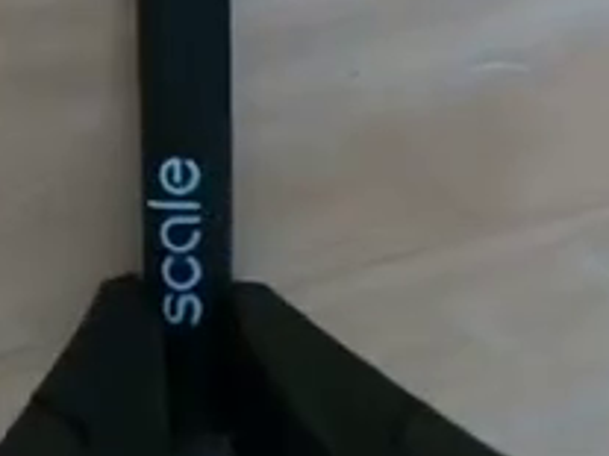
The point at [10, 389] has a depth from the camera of 3.8 inches.
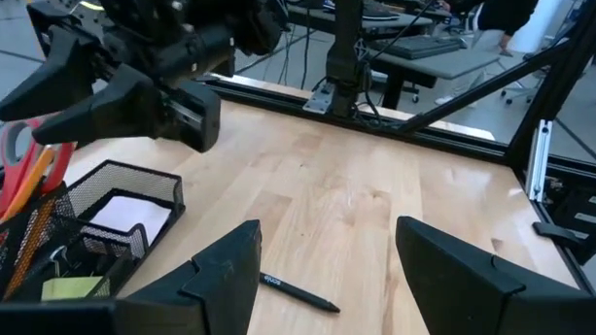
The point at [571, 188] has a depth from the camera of 23.9 inches.
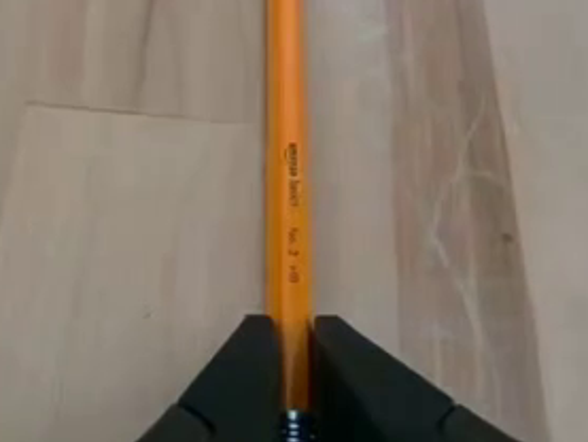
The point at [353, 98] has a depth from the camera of 4.1 inches.
